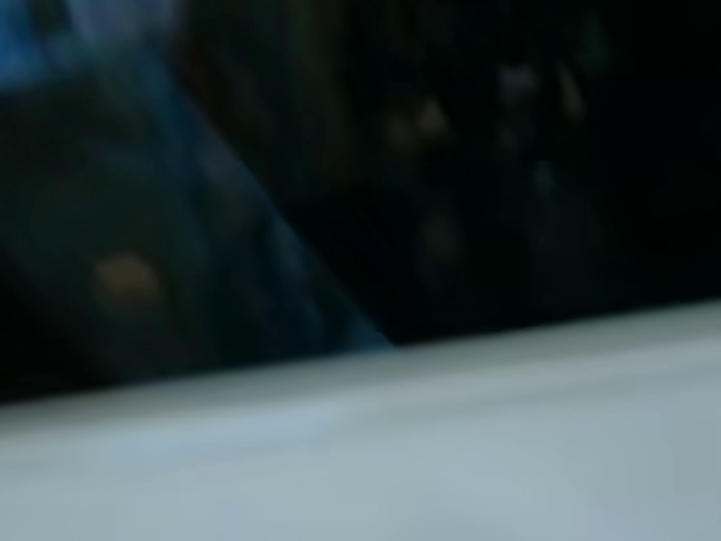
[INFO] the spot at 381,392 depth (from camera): 56.8 centimeters
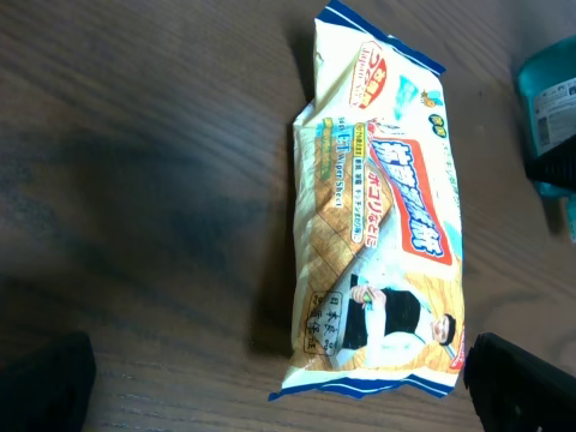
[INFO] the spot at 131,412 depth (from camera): 15.7 centimeters
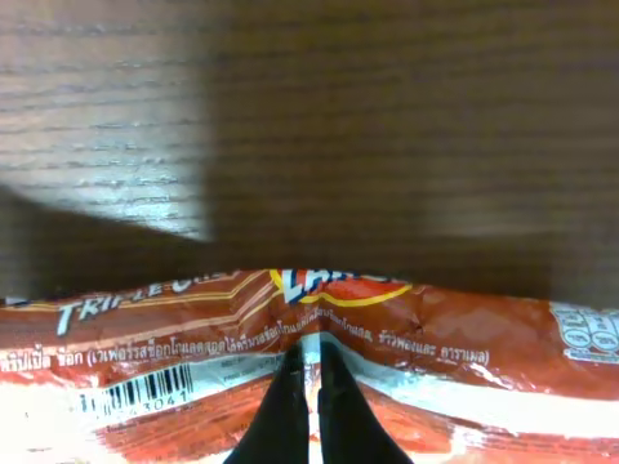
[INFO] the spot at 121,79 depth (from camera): 7.9 centimeters
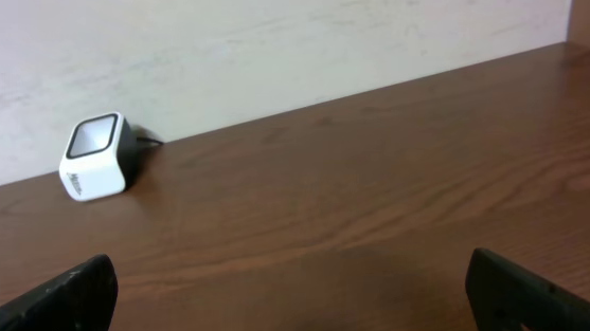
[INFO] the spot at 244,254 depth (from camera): 33.6 centimeters
